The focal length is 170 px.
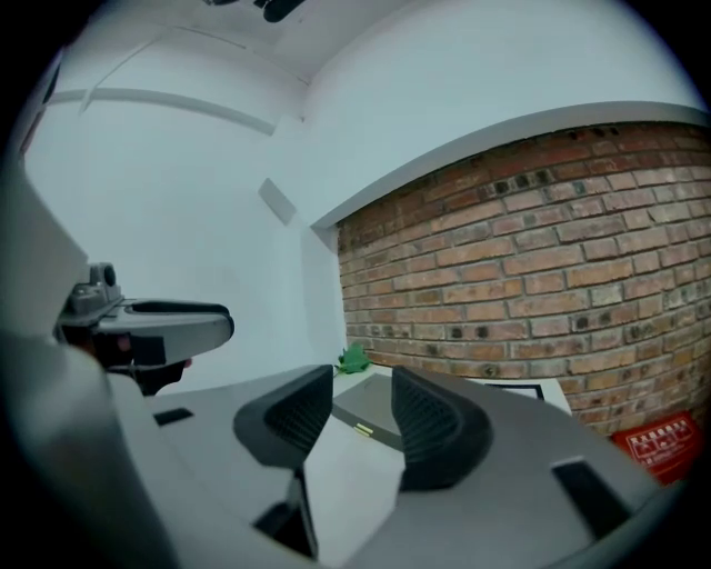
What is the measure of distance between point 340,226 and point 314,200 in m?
0.185

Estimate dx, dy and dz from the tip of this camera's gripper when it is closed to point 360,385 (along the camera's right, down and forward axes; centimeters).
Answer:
(0.3, 23.1, 31.6)

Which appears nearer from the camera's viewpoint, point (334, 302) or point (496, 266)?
point (496, 266)

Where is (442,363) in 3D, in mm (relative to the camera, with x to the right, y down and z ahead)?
(267, 268, 490)

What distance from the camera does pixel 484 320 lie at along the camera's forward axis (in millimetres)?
415

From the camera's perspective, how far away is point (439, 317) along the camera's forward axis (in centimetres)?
50.8

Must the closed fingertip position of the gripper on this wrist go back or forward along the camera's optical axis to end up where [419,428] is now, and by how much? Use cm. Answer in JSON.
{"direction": "back", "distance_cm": 4.2}

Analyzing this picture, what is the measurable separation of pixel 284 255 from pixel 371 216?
46.6cm

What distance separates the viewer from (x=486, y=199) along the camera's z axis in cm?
40.6

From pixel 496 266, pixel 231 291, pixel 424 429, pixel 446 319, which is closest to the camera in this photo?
pixel 424 429

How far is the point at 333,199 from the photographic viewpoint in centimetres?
63.8

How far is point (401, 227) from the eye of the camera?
23.91 inches

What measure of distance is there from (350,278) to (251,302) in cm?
46.2

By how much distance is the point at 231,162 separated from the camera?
0.623 meters

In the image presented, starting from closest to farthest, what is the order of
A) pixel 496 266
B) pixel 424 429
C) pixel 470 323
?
pixel 424 429, pixel 496 266, pixel 470 323

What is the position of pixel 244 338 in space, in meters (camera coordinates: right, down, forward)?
(-0.493, 0.234, 0.602)

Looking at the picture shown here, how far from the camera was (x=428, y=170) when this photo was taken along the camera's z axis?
1.515 ft

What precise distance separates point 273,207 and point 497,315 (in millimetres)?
1028

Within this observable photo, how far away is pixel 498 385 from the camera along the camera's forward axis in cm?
33.6

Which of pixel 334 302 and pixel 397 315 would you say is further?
pixel 334 302

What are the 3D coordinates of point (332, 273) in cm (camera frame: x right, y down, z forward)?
(-14.4, -4.5, 81.5)

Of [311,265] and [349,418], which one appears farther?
[311,265]

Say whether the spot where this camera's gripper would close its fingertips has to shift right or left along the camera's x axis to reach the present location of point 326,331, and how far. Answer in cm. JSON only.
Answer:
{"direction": "left", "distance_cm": 15.6}

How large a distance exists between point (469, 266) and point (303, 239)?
67.3 cm

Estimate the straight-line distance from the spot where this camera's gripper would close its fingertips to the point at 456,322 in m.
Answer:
0.478

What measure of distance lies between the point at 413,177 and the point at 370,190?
0.157 m

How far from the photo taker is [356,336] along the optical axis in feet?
2.471
